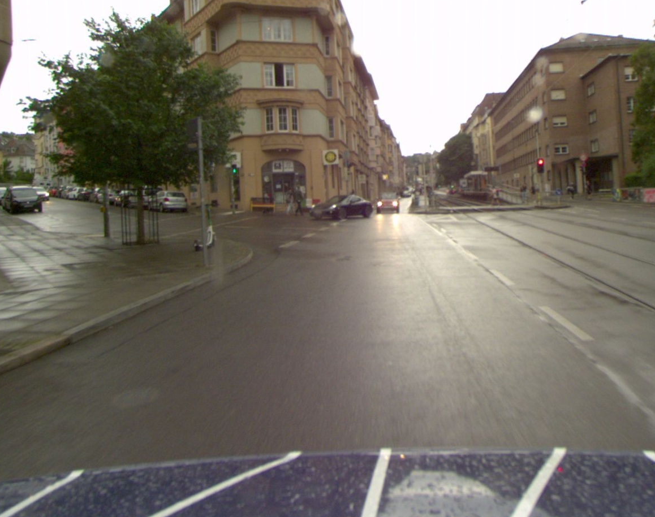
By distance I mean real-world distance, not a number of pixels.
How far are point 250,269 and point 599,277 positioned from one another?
7.05m

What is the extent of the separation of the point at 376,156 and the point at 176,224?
51133mm

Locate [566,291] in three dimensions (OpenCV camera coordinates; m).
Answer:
(3.75, 0.51, 7.71)

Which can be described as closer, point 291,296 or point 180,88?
point 291,296

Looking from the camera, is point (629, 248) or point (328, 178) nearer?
point (629, 248)

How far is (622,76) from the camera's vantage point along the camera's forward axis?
158 ft

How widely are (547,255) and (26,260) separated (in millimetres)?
12348

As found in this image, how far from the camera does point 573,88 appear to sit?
57.3 metres

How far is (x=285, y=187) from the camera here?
1408 inches

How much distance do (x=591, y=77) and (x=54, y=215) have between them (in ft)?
181

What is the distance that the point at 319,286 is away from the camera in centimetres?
929

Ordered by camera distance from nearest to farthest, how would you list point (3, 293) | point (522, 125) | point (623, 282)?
point (623, 282) < point (3, 293) < point (522, 125)

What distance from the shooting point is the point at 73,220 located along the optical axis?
1162 inches

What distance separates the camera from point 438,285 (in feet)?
28.9

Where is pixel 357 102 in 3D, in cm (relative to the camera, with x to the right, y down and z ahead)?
(370, -1740, 5565)

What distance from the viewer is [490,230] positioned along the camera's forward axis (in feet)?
60.2

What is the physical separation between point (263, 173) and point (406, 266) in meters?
25.6

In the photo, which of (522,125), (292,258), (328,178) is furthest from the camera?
(522,125)

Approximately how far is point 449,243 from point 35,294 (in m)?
10.2

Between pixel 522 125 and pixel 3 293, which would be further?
pixel 522 125

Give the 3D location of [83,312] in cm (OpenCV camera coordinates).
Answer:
(-318, 67, 748)

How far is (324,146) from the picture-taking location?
36.5 metres

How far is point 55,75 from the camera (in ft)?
45.2
